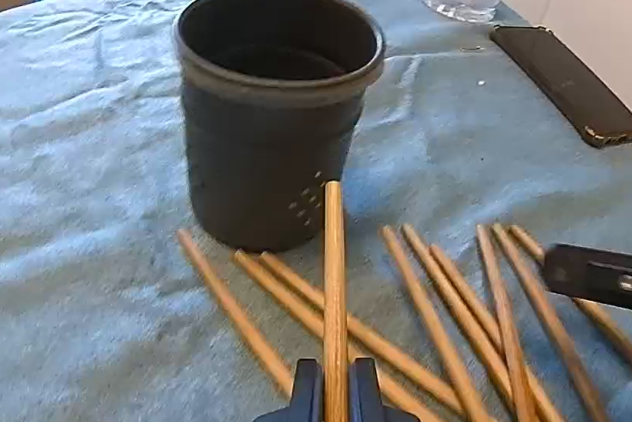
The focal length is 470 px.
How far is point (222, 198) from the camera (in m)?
0.200
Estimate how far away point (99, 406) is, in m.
0.169
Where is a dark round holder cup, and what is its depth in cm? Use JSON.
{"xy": [282, 65], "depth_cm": 20.9}
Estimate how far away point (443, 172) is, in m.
0.277
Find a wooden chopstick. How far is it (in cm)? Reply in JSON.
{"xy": [513, 256], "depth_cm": 24.5}
